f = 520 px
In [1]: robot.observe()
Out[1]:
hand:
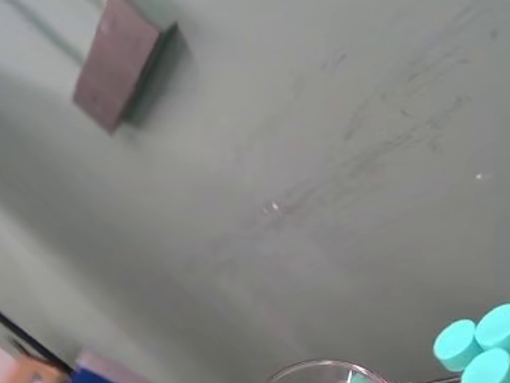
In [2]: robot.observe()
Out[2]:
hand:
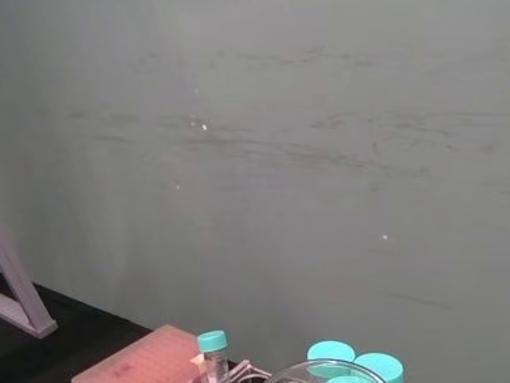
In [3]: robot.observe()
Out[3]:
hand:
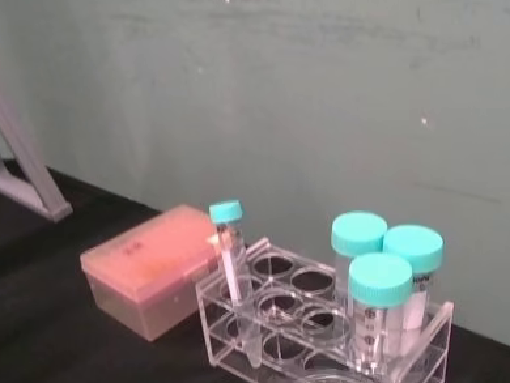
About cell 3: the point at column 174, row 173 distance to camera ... 107.7 centimeters
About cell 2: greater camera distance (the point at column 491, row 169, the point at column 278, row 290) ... The point at column 278, row 290
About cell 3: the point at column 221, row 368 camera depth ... 38.6 centimeters
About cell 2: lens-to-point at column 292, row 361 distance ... 90.3 centimeters
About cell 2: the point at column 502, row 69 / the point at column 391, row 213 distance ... 23.0 centimeters
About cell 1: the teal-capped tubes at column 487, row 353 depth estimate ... 28.8 centimeters
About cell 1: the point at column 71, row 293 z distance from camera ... 163.1 centimeters
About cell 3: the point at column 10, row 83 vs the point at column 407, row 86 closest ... The point at column 407, row 86
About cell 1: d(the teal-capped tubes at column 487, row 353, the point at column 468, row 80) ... 40.0 centimeters
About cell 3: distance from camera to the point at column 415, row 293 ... 29.3 centimeters
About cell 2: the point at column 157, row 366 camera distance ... 47.3 centimeters
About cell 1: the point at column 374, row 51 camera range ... 64.2 centimeters
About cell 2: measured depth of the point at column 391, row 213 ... 70.4 centimeters
